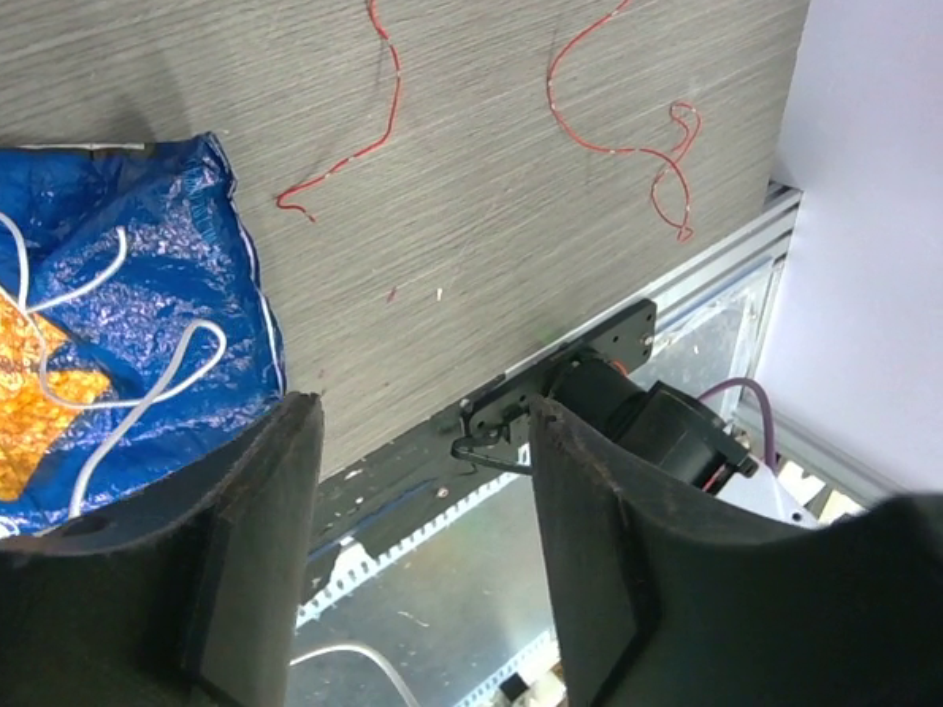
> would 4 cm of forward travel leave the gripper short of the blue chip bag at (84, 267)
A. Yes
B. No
A.
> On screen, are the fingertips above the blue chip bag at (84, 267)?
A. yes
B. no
B.
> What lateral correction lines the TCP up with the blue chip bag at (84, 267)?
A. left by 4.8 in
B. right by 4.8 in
A.
